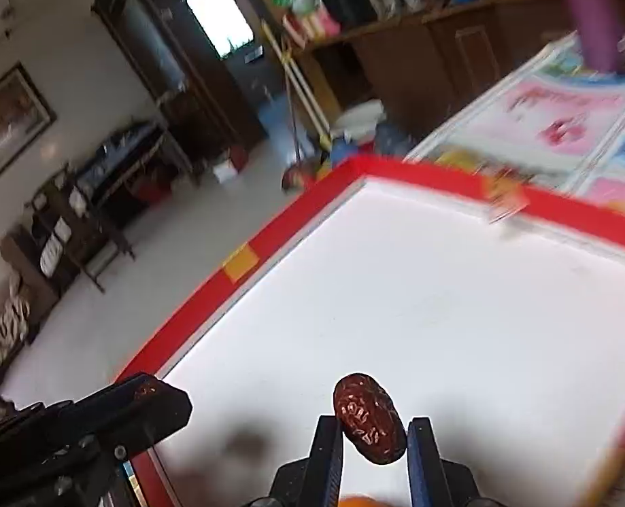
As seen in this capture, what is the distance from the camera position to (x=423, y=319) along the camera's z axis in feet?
0.655

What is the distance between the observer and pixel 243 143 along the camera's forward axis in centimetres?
351.5

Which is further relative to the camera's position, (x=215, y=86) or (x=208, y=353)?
(x=215, y=86)

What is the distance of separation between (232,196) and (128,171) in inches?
42.84

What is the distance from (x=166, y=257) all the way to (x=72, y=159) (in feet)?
8.315

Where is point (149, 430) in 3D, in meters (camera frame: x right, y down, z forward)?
(-0.061, 0.060, 0.133)

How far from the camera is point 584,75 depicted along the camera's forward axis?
0.342 m

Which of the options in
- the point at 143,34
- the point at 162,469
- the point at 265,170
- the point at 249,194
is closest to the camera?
the point at 162,469

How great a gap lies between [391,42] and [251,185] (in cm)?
163.2

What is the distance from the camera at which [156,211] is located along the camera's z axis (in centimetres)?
369.5

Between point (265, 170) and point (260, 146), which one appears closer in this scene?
point (265, 170)

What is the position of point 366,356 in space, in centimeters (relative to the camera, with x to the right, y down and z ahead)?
(2.6, 5.0, 19.8)

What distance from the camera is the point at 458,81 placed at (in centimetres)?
128.8

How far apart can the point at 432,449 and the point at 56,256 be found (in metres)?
3.445

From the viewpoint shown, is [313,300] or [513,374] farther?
[313,300]

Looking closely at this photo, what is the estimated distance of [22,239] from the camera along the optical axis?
366.0 centimetres

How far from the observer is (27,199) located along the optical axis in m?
3.942

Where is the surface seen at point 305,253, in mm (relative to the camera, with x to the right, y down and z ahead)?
(-5, 0, 291)

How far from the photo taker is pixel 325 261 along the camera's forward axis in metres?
0.274

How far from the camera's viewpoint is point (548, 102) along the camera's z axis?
0.325m

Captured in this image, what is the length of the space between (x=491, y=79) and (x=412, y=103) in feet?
1.111

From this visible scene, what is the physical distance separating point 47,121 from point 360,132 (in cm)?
404.4

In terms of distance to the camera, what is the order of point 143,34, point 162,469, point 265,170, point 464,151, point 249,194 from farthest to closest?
1. point 143,34
2. point 265,170
3. point 249,194
4. point 464,151
5. point 162,469
